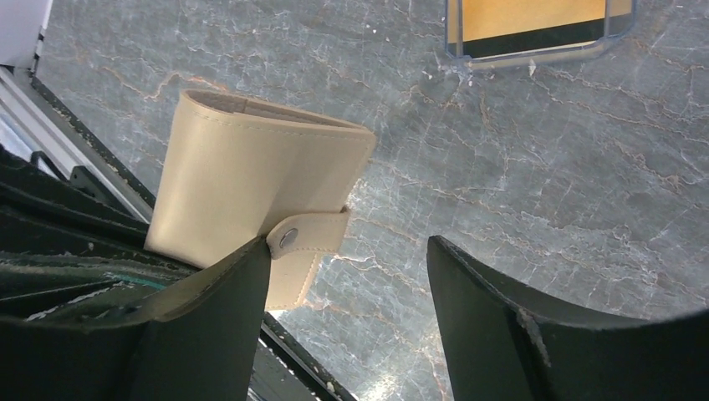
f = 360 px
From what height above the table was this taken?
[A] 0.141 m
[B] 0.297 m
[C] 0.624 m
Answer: [B]
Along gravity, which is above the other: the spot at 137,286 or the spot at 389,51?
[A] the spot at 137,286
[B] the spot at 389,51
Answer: [A]
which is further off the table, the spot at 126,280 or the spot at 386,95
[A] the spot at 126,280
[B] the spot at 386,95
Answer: [A]
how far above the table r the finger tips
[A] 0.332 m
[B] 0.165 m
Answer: [B]
